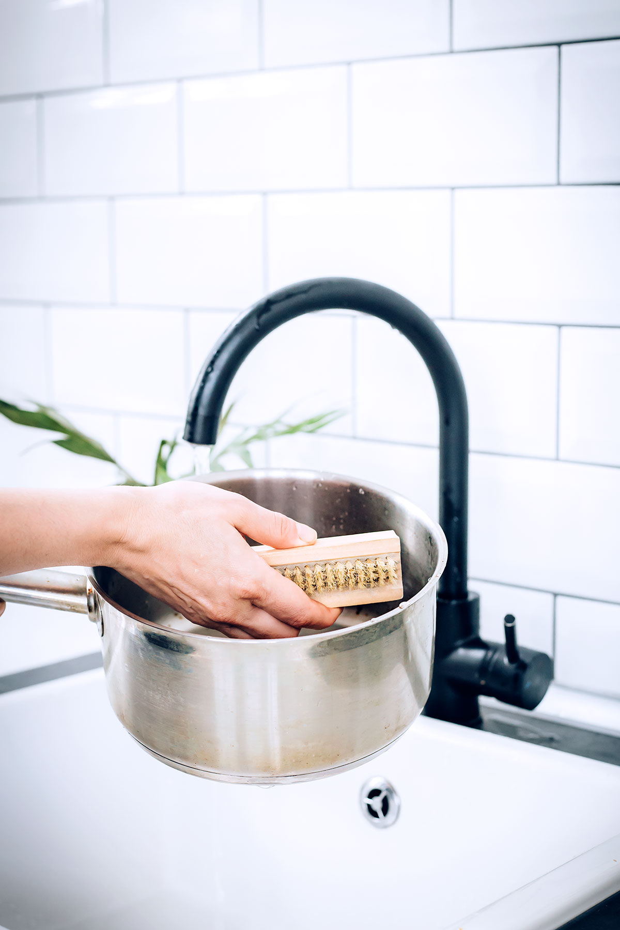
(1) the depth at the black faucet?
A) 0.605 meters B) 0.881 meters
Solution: B) 0.881 meters
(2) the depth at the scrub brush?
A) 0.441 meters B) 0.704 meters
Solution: B) 0.704 meters
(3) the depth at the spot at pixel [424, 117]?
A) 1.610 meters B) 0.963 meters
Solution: B) 0.963 meters
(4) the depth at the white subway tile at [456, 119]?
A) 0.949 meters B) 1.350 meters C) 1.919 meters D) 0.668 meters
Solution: A) 0.949 meters
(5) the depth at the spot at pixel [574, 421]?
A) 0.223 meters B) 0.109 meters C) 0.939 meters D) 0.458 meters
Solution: C) 0.939 meters
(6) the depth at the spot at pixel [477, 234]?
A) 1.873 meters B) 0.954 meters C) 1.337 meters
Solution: B) 0.954 meters
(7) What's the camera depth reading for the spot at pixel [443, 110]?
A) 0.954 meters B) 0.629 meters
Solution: A) 0.954 meters
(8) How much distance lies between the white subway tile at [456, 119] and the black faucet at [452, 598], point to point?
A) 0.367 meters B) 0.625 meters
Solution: A) 0.367 meters
